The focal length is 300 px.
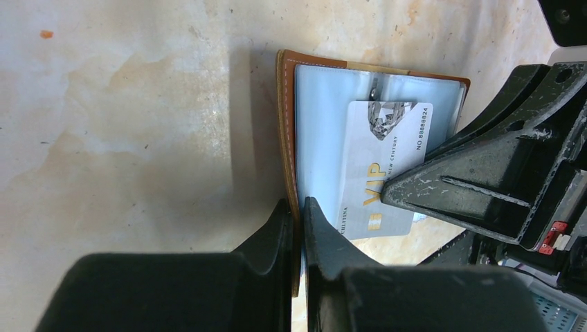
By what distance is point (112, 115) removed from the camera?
3.80 inches

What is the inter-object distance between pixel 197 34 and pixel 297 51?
0.149ft

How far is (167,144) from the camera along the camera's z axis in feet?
0.360

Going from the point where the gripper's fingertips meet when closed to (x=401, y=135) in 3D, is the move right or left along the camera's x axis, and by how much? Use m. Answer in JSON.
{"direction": "right", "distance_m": 0.059}

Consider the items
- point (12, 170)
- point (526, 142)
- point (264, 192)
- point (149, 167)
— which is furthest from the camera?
point (526, 142)

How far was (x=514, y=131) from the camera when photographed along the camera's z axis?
15.8cm

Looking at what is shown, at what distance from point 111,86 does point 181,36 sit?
0.028 meters

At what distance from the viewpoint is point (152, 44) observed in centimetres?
9.8

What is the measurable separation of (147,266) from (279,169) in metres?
0.113

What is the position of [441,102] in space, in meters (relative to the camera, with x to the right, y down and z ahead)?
(0.086, -0.039, 0.179)

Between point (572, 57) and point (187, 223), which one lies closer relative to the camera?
point (187, 223)

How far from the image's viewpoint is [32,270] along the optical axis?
95 millimetres

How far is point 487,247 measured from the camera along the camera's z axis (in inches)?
14.24

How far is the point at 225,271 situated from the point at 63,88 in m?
0.089

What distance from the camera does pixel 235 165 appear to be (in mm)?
130

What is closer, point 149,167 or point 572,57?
point 149,167

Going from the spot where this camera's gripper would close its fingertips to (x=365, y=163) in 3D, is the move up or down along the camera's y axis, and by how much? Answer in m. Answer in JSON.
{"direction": "up", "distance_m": 0.021}

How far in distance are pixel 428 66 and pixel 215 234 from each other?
0.172 m

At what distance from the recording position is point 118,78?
95mm

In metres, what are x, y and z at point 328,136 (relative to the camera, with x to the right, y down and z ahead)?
(0.015, -0.014, 0.146)

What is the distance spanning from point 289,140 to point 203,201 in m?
0.045

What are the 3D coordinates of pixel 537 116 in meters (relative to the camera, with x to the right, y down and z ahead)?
(0.125, -0.026, 0.154)

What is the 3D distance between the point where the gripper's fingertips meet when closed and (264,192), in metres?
0.018

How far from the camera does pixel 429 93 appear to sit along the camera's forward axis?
173 mm

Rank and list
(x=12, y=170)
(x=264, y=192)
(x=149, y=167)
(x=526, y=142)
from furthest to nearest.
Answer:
(x=526, y=142)
(x=264, y=192)
(x=149, y=167)
(x=12, y=170)

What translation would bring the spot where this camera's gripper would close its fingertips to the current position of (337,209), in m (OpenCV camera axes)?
(0.022, 0.006, 0.022)

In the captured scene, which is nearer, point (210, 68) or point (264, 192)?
point (210, 68)
